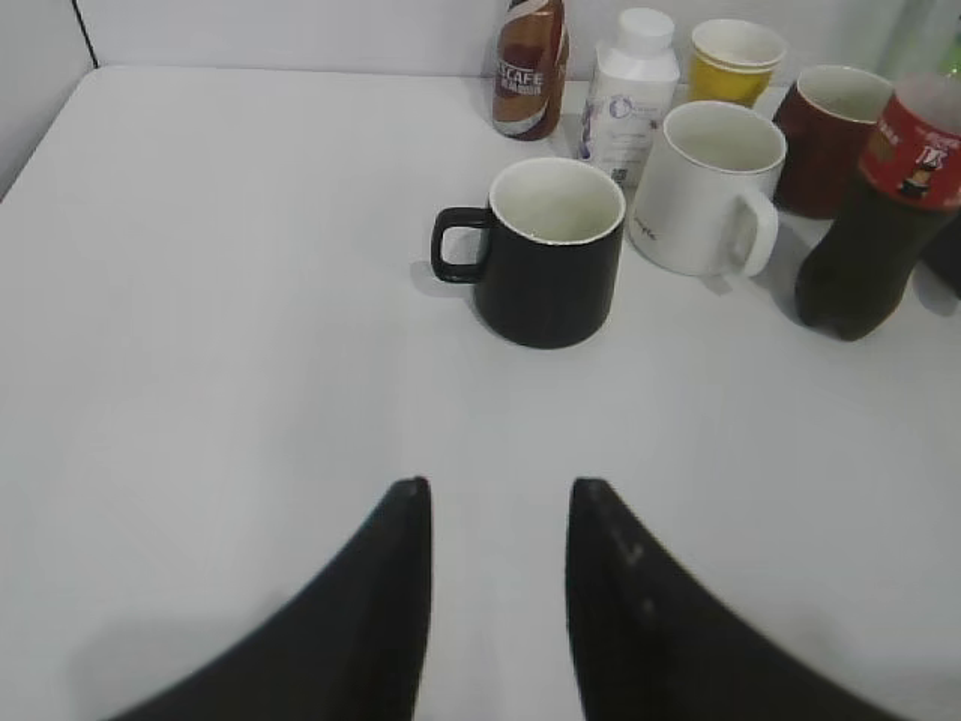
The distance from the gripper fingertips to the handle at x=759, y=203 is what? 386 mm
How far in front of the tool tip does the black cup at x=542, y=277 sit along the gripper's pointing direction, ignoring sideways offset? 295 mm
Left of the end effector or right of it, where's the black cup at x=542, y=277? right
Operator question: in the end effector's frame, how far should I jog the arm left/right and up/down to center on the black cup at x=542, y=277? 30 mm to the right and 44 mm down
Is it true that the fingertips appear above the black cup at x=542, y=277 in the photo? no
